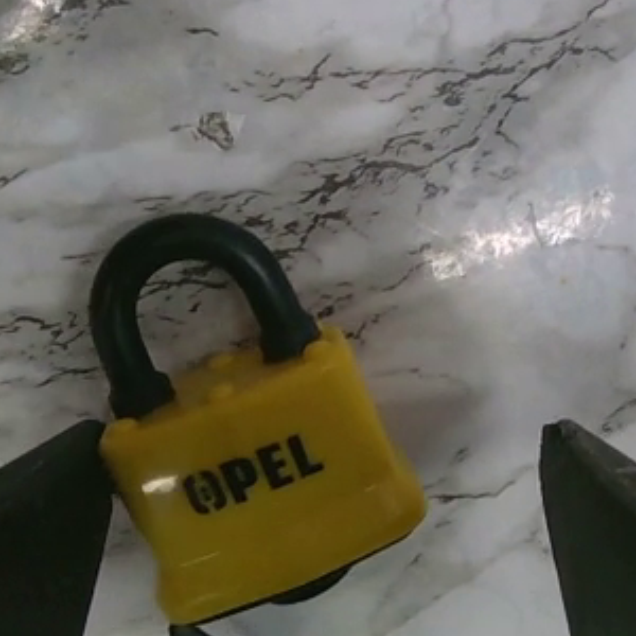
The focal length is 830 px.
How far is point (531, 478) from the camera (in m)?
0.18
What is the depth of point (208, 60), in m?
0.14
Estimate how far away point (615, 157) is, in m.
0.16
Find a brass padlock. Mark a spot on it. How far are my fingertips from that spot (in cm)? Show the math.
Where the fingertips would meet: pixel (326, 437), depth ≈ 14.9 cm
Brass padlock: pixel (259, 471), depth ≈ 13.2 cm
Forward = object depth - fingertip depth = 13.2 - 14.9 = -1.7 cm
Right of the fingertips ≈ -1.0 cm
Down from the fingertips ≈ 0.3 cm
Straight-line distance = √(forward² + right² + down²) = √((-1.7)² + (-1.0)² + 0.3²) = 2.0 cm
